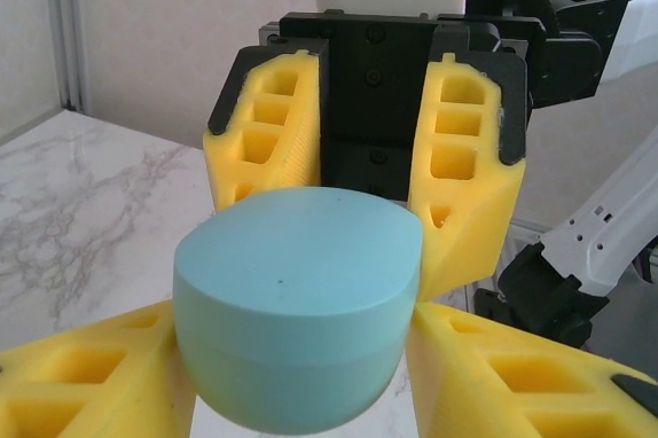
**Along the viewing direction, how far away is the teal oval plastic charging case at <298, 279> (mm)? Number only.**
68

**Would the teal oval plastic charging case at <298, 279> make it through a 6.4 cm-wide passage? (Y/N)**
Y

